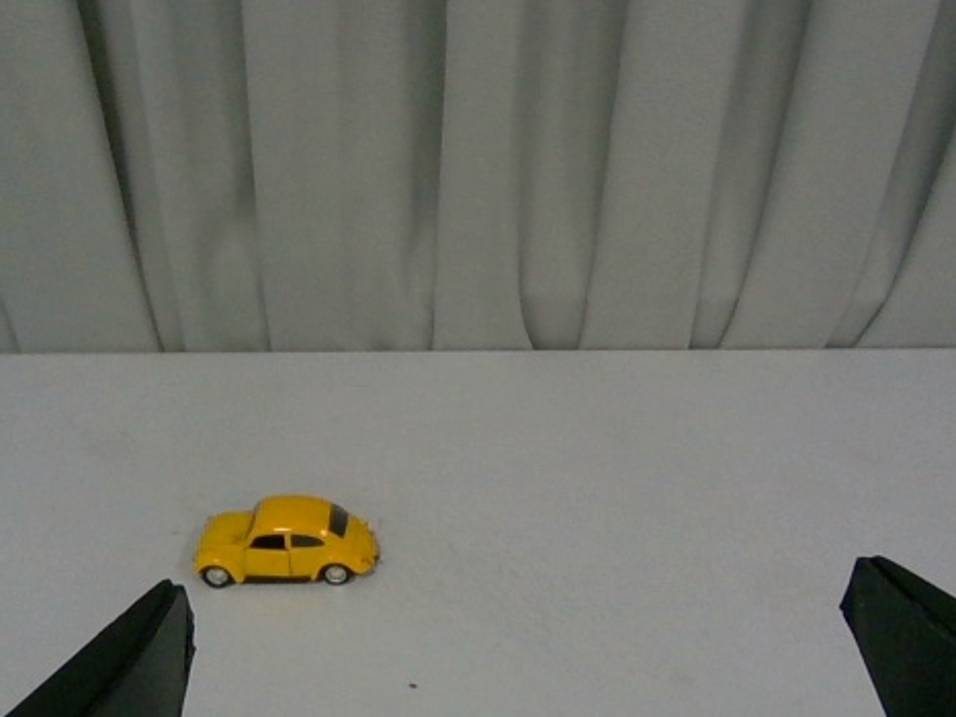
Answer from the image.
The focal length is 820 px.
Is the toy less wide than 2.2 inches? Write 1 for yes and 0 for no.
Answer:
1
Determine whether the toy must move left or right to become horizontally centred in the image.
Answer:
Right.
